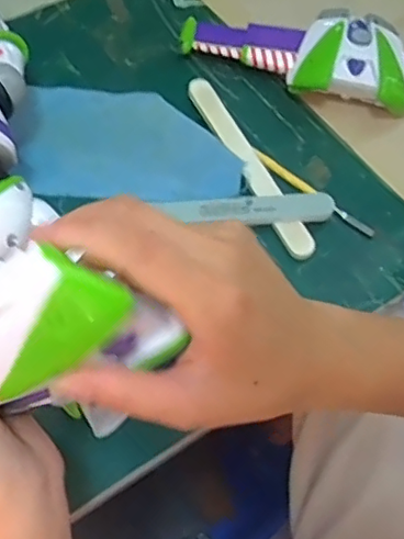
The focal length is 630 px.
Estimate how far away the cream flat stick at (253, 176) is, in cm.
49.1
